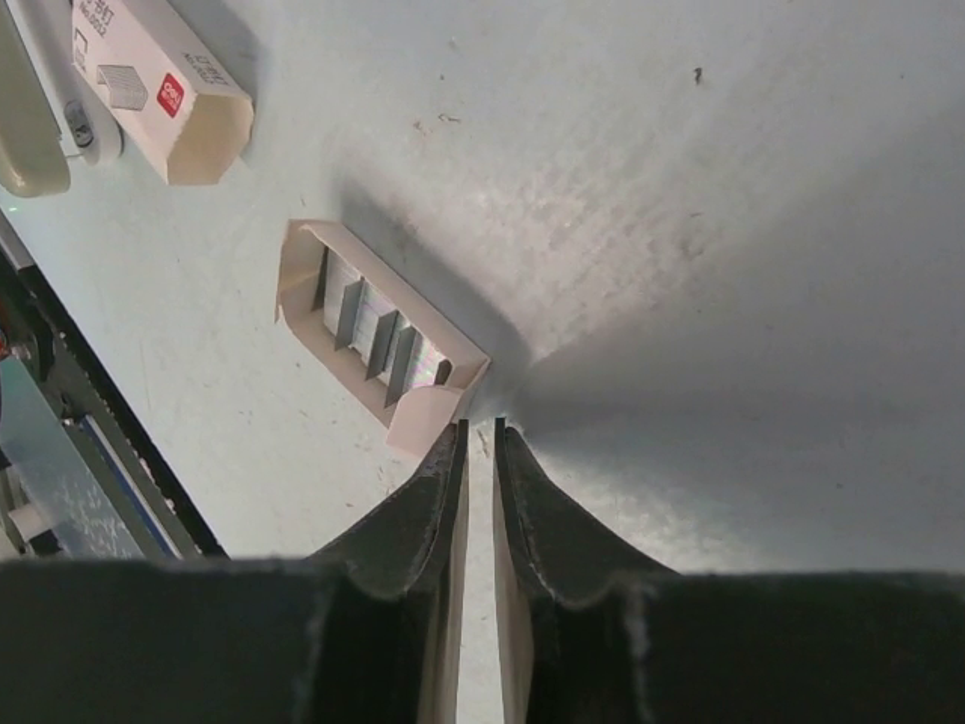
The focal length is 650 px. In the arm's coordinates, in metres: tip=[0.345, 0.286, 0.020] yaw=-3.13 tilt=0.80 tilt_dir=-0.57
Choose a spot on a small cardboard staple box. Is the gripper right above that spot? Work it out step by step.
Small cardboard staple box: at (159, 79)
Going straight down, the gripper lands at: (501, 421)
Gap right in the image ~ -0.095 m
Gap up in the image ~ 0.071 m
Image right, in the arm's axes = (cos(yaw), sin(yaw)) = (cos(-3.13), sin(-3.13)) = (-1.000, -0.012)
Image up, in the arm's axes = (-sin(yaw), cos(yaw)) = (0.012, -1.000)
Move = gap right * image right + gap up * image up = -0.095 * (-1.000, -0.012) + 0.071 * (0.012, -1.000) = (0.096, -0.070) m
Goal = tip + move = (0.345, 0.286) + (0.096, -0.070) = (0.441, 0.216) m
Length of the move = sqrt(0.096**2 + (-0.070)**2) = 0.119 m
Lined up (within 0.02 m)? 0.119 >= 0.02, so no
